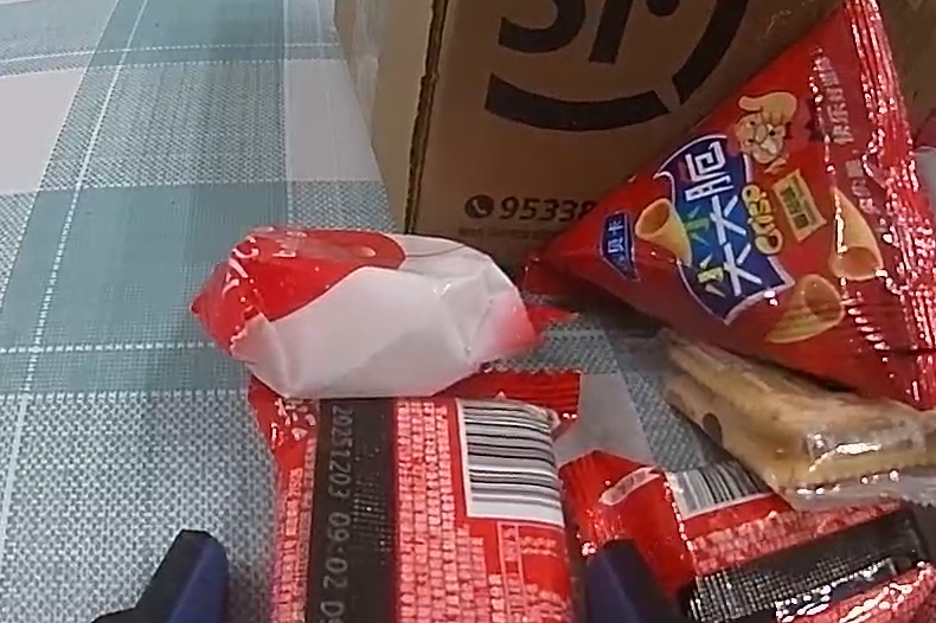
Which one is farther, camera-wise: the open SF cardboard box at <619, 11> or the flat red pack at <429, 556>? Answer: the open SF cardboard box
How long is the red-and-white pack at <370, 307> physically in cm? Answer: 7.1 centimetres
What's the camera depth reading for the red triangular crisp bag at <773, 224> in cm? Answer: 15.1 centimetres
